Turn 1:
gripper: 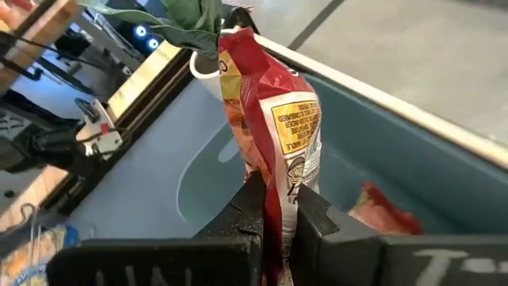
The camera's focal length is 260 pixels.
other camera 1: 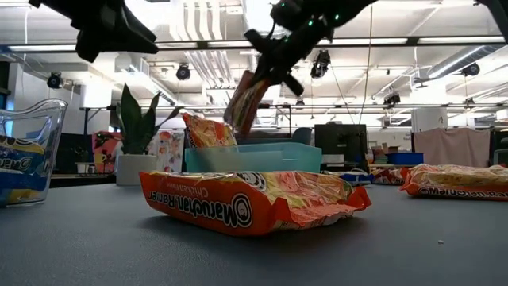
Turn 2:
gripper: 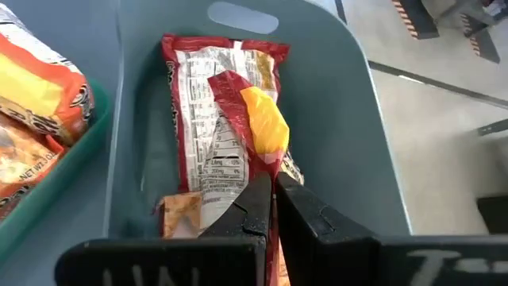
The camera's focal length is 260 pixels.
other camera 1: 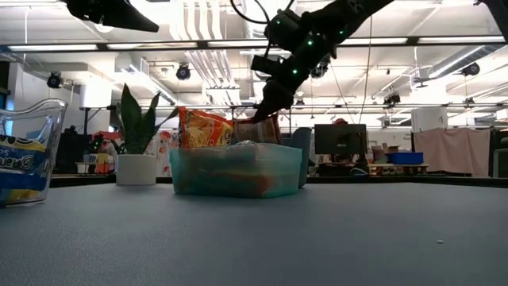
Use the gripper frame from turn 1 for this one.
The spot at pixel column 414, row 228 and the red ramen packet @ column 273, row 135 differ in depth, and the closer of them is the red ramen packet @ column 273, row 135.
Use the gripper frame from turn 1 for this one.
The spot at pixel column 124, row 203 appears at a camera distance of 456 mm.
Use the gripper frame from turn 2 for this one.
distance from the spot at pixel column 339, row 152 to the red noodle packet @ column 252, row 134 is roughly 142 mm
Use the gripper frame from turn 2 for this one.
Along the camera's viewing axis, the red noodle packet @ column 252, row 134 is 109 mm out.
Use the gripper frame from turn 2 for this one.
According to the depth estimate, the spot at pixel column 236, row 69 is 224 mm from the camera.
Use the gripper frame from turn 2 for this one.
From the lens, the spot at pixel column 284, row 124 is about 108 mm away.
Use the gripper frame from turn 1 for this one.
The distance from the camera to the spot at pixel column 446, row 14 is 1157 mm.
